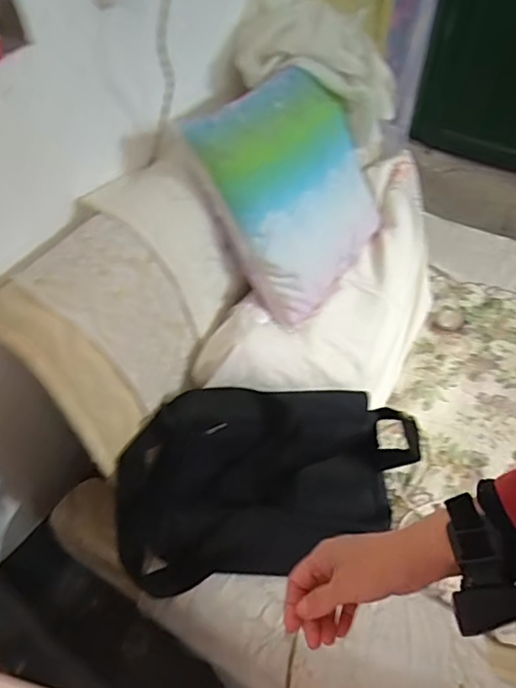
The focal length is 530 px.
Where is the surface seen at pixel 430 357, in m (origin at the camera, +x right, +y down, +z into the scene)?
(0.370, 0.028, 1.133)

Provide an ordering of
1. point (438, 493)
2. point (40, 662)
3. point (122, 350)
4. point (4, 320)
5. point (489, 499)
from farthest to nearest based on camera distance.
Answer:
point (438, 493)
point (122, 350)
point (4, 320)
point (40, 662)
point (489, 499)

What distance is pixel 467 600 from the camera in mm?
415

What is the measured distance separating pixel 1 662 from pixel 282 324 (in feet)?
1.95

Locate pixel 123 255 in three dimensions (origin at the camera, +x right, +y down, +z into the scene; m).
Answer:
(-0.185, -0.121, 0.724)

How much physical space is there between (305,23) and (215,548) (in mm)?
860

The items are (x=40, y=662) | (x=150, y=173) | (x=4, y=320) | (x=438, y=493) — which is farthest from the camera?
(x=438, y=493)

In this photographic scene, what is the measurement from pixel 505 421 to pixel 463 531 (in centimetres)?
71.2

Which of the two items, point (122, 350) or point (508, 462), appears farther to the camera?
point (508, 462)

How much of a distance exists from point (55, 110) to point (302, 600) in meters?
0.72

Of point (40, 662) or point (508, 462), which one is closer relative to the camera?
point (40, 662)

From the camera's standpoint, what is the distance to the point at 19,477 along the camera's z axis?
0.93 meters

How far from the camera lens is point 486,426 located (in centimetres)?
104.3

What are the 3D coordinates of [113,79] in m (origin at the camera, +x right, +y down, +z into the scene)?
(-0.203, -0.370, 0.739)

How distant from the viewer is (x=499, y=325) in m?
1.19

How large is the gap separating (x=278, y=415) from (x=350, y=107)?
0.55 metres

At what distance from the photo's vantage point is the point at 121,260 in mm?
721

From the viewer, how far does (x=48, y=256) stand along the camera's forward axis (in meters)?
0.71

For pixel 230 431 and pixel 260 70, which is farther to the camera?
pixel 260 70

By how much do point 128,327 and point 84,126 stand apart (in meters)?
0.32

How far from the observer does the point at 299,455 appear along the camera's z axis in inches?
32.98

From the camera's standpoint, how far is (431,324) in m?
1.22

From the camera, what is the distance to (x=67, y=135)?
0.79 m
